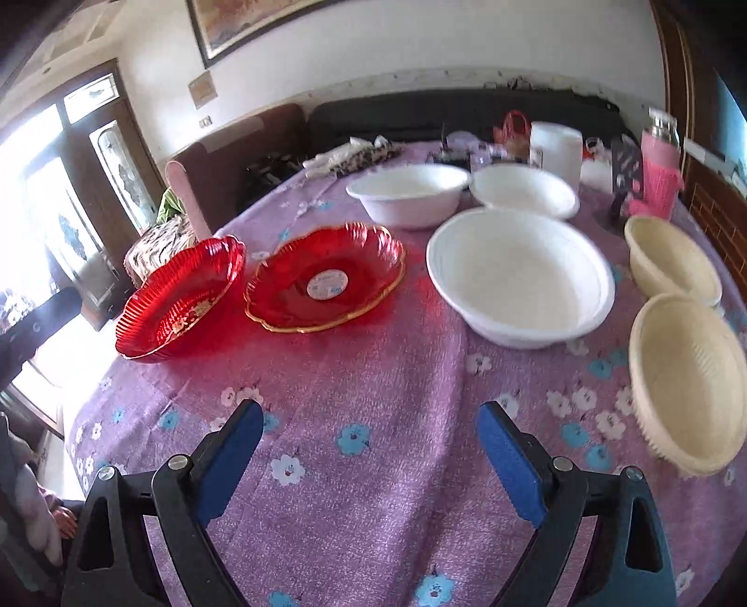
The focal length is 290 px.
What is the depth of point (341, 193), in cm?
45.6
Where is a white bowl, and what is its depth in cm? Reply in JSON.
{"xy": [413, 197], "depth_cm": 25.9}
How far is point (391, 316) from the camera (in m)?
0.245
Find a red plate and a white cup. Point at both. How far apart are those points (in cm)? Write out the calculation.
Red plate: pixel (333, 275), depth ≈ 30.0 cm
White cup: pixel (556, 146), depth ≈ 27.5 cm
Difference in the image plane ≈ 35.1 cm
Depth difference = 30.0 - 27.5 = 2.5 cm
Distance = √(difference in the image plane² + depth difference²) = √(35.1² + 2.5²) = 35.2 cm
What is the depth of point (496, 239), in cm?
23.8
